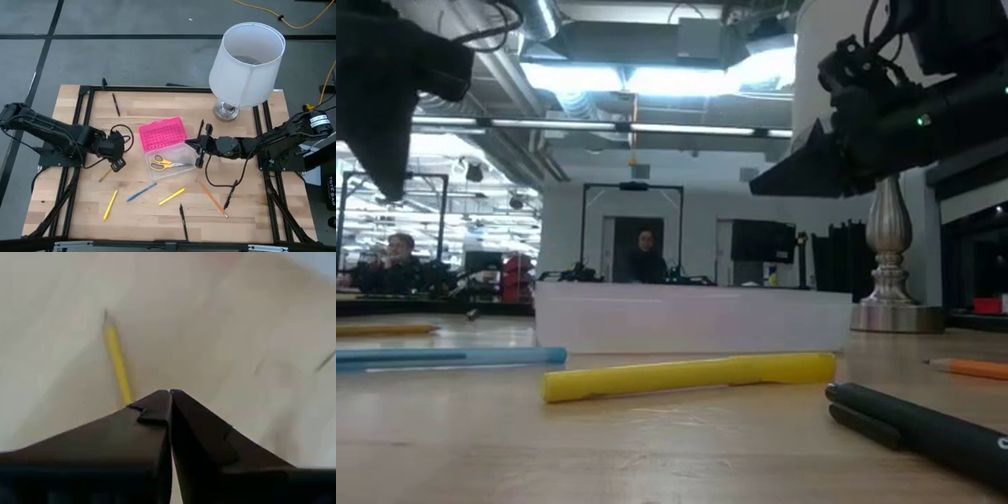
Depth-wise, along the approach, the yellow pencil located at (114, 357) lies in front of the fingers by 3.9in.
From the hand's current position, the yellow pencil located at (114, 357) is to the left.
